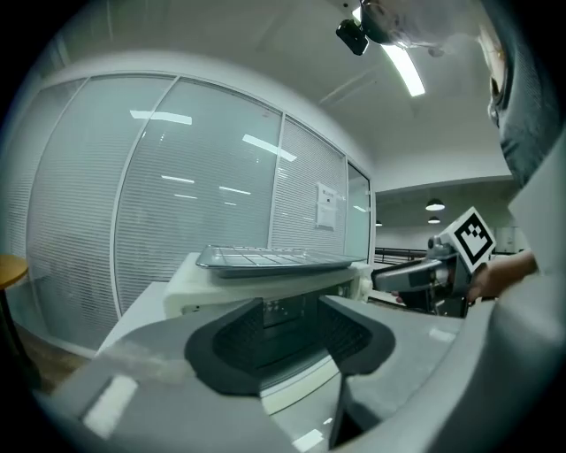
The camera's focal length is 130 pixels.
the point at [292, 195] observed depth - 115 centimetres.
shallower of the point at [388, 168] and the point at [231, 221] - The point at [231, 221].
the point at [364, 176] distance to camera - 201 centimetres.
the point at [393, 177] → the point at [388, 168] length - 21 centimetres.
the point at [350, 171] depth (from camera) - 178 centimetres.
